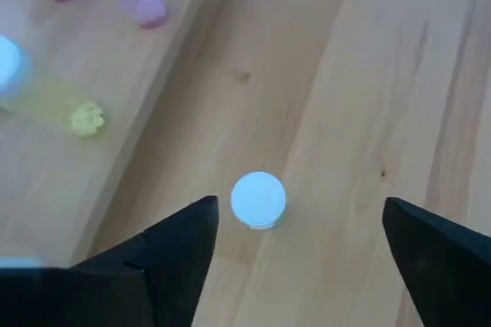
Input: Hey, how wide's the white cap located at <258, 200>? Reply in plain English.
Output: Roughly 2.7 centimetres.
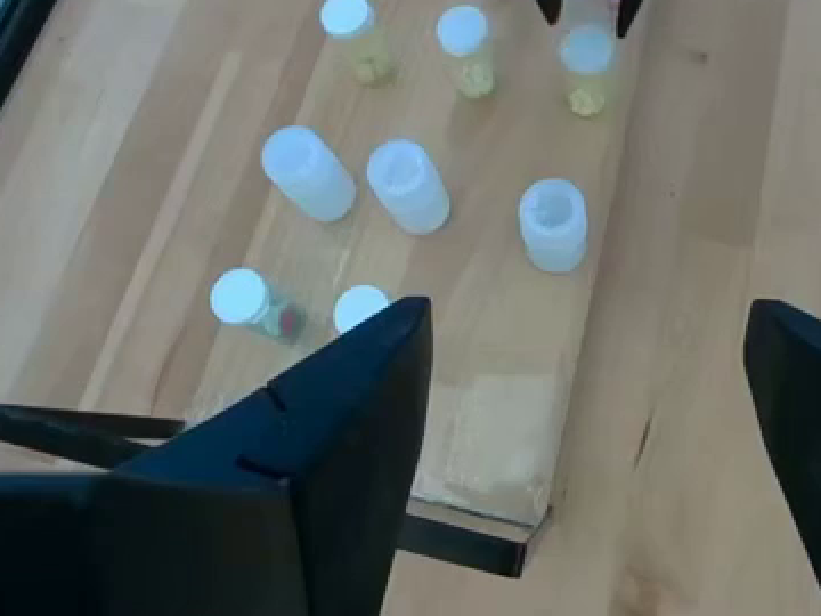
Input: Hey, how wide's the white bottle located at <304, 169>? Reply in plain English.
Output: Roughly 3.3 centimetres.
